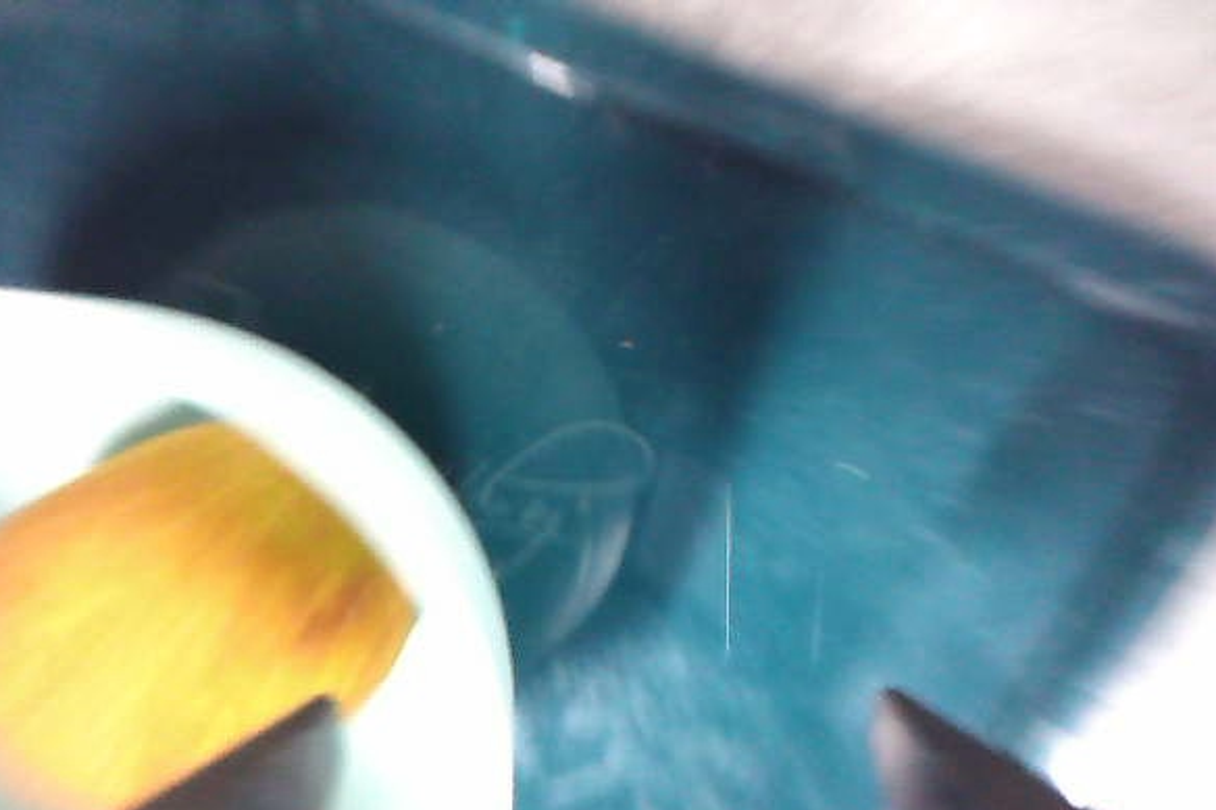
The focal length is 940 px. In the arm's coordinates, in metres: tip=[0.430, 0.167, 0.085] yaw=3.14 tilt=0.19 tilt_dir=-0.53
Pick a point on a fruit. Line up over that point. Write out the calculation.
Fruit: pixel (182, 594)
Going straight down, the gripper lands at: (654, 595)
Error right in the image ≈ -0.058 m
Error up in the image ≈ 0.014 m
Image right, in the arm's axes = (cos(yaw), sin(yaw)) = (cos(3.14), sin(3.14)) = (-1.000, 0.002)
Image up, in the arm's axes = (-sin(yaw), cos(yaw)) = (-0.002, -1.000)
Move = error right × image right + error up × image up = -0.058 × (-1.000, 0.002) + 0.014 × (-0.002, -1.000) = (0.058, -0.014) m
New position = tip + move = (0.430, 0.167) + (0.058, -0.014) = (0.488, 0.153) m
Distance to move = √(0.058² + (-0.014)²) = 0.060 m
Lined up before the move (within 0.02 m)? 0.060 ≥ 0.02, so no
